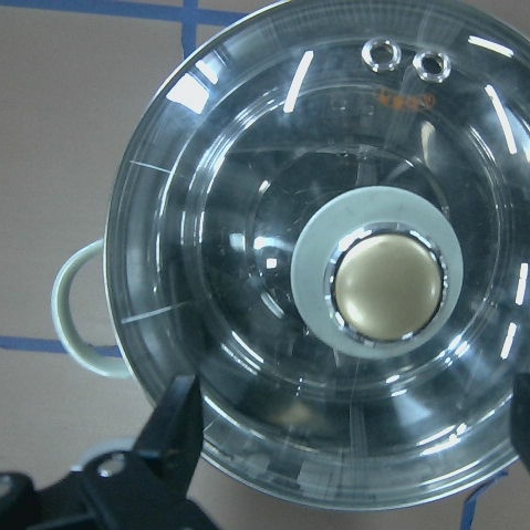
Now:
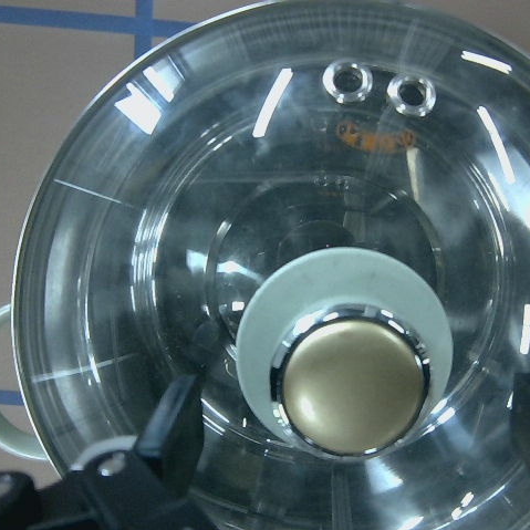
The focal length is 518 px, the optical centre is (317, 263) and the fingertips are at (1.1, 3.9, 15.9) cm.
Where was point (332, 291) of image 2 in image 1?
[369, 216]
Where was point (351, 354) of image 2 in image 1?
[387, 260]
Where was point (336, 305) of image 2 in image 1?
[374, 224]
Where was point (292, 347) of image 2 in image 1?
[338, 262]
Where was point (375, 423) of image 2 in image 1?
[406, 314]
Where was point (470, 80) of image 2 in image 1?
[478, 56]
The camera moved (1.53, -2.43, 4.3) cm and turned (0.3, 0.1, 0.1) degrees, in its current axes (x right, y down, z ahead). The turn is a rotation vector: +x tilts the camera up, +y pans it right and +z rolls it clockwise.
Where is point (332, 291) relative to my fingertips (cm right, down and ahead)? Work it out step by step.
Same point in image 1: (369, 216)
Lens distortion: small
With the camera's turn undone = (369, 216) rotated by (-0.3, -0.1, -0.1) degrees = (368, 219)
Parallax in y = 219 - 291 = -72 px
Pixels from centre = 219 - 263 = -44 px
Depth = (focal length · move down - pixels from centre · move ahead) / parallax = (518 · (-2.43) - (-44) · 4.3) / (-72) = (-1258.74 - (-189.2)) / (-72) = -1069.54 / (-72) = 14.9 cm
Right of the camera = (x - centre x) · depth / focal length = (332 - 317) · 14.9 / 518 = 0.4 cm
Down from the camera = (y - centre y) · depth / focal length = (291 - 263) · 14.9 / 518 = 0.8 cm
From the fingertips = (right, down, depth) - fingertips = (0.4, 0.8, 14.9) - (1.1, 3.9, 15.9) = (-0.7, -3.1, -1.0) cm
Would the fingertips close on that exact spot? no
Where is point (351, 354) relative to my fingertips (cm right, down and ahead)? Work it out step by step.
Same point in image 1: (387, 260)
Lens distortion: small
With the camera's turn undone = (387, 260) rotated by (-0.3, -0.1, -0.1) degrees = (386, 263)
Parallax in y = 263 - 354 = -91 px
Pixels from centre = 263 - 263 = 0 px
Depth = (focal length · move down - pixels from centre · move ahead) / parallax = (518 · (-2.43) - 0 · 4.3) / (-91) = (-1258.74 - 0) / (-91) = -1258.74 / (-91) = 13.8 cm
Right of the camera = (x - centre x) · depth / focal length = (351 - 317) · 13.8 / 518 = 0.9 cm
Down from the camera = (y - centre y) · depth / focal length = (354 - 263) · 13.8 / 518 = 2.4 cm
From the fingertips = (right, down, depth) - fingertips = (0.9, 2.4, 13.8) - (1.1, 3.9, 15.9) = (-0.2, -1.5, -2.1) cm
Would the fingertips close on that exact spot? no
